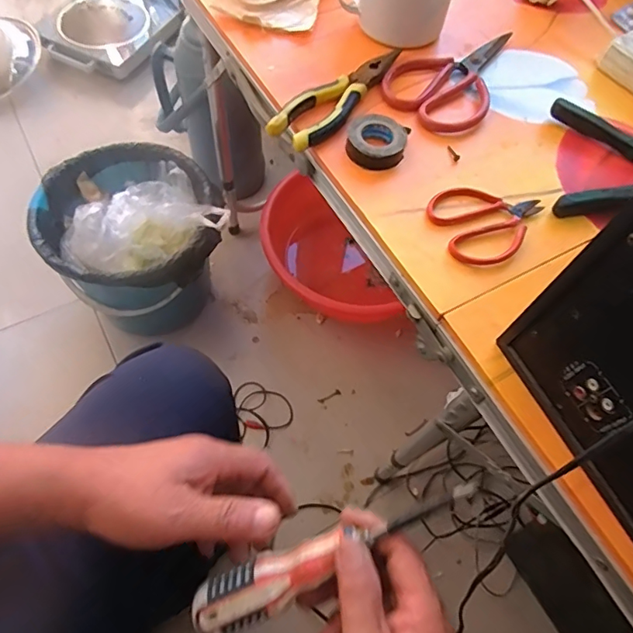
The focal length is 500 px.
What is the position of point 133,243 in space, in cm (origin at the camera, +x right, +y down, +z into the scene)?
(-28.1, -11.3, 76.8)

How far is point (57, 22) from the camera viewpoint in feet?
4.120

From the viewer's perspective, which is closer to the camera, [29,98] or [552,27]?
[552,27]

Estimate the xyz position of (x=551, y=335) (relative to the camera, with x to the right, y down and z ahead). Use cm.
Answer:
(15.4, 1.2, 32.6)

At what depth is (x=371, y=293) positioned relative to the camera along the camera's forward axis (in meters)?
1.015

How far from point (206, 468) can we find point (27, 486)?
10.0 centimetres

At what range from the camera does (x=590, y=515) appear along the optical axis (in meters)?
0.333

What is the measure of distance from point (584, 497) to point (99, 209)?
0.747 meters

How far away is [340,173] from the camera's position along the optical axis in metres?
0.460

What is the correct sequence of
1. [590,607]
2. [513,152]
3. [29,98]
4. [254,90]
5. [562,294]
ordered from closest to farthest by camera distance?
[562,294] → [513,152] → [254,90] → [590,607] → [29,98]

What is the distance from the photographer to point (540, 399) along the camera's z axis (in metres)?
0.358

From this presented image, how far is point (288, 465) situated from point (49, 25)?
1.230 metres

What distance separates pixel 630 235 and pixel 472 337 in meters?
0.152

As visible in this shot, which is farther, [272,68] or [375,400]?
[375,400]

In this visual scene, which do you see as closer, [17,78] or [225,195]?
[225,195]

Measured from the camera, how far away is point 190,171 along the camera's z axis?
83.7 centimetres

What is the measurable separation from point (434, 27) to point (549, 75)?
0.137 meters

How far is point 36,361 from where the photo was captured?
38.58 inches

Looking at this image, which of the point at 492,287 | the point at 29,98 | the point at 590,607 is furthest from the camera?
the point at 29,98

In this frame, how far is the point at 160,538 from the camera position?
0.286 meters

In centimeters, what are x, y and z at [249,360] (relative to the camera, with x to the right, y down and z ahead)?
(-12.8, 8.3, 94.7)

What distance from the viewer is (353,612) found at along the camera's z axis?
27.4 cm

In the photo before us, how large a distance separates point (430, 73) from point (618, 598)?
48.9 cm
